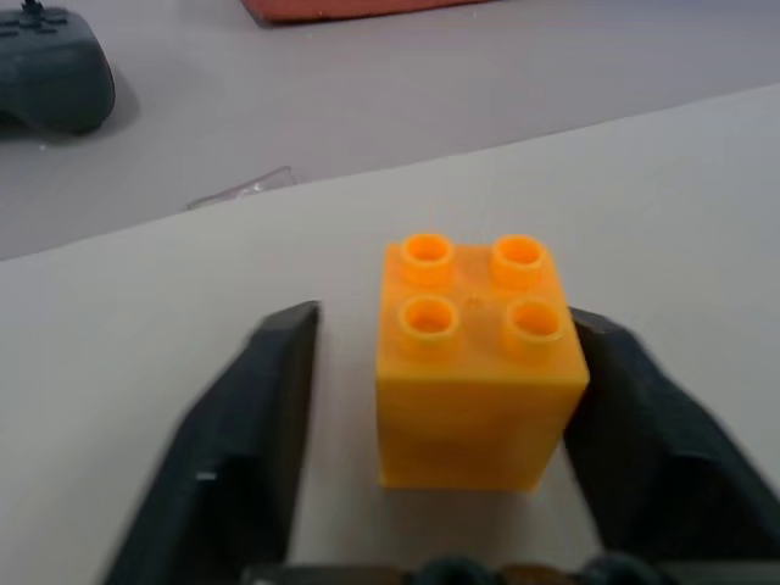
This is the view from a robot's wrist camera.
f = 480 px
In real life, the orange-yellow studded plastic cube is about 4.6 centimeters long.
A grasp on the orange-yellow studded plastic cube requires a jaw opening of about 3.2 centimeters.
